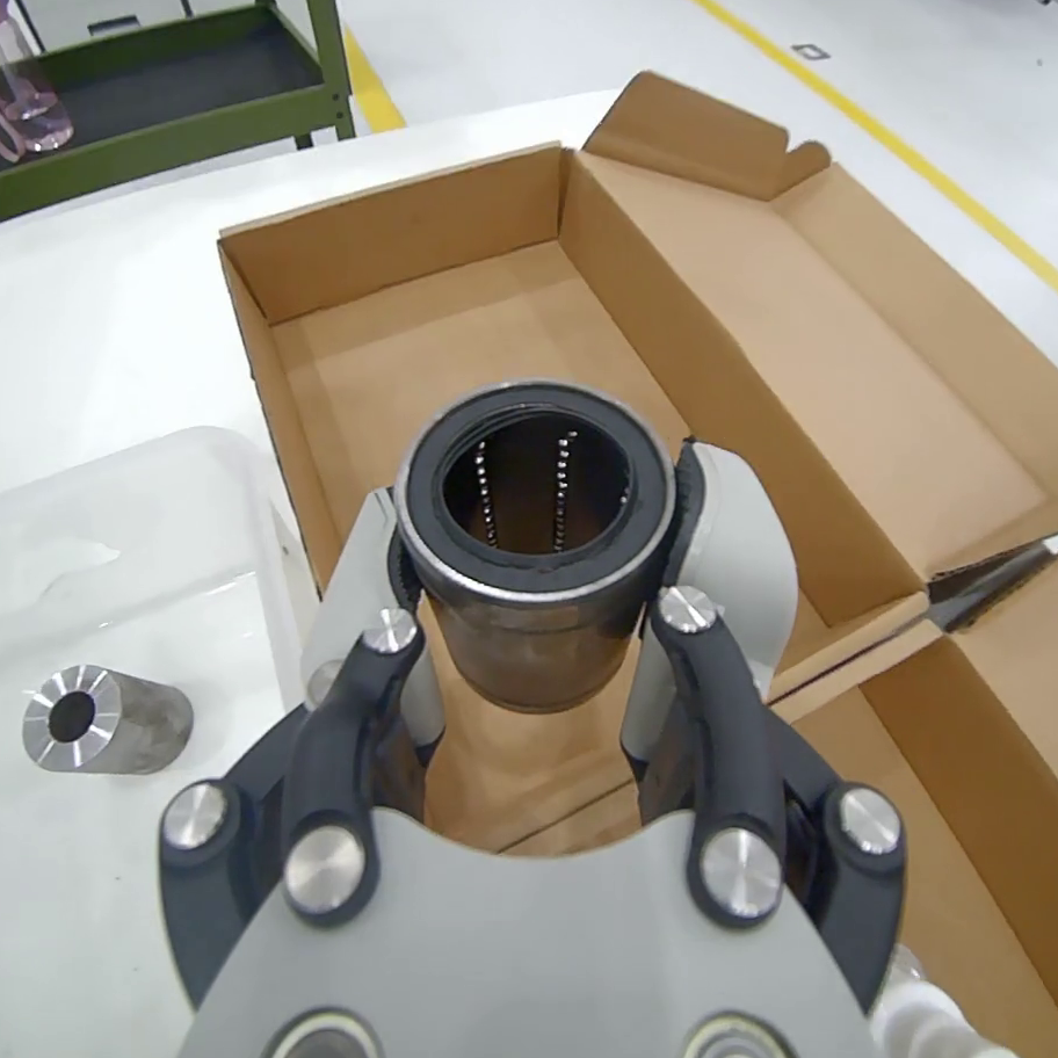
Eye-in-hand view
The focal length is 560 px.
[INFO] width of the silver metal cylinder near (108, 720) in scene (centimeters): 4
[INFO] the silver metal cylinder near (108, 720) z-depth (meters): 0.19
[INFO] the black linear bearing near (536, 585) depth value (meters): 0.10
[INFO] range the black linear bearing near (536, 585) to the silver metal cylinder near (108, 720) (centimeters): 20
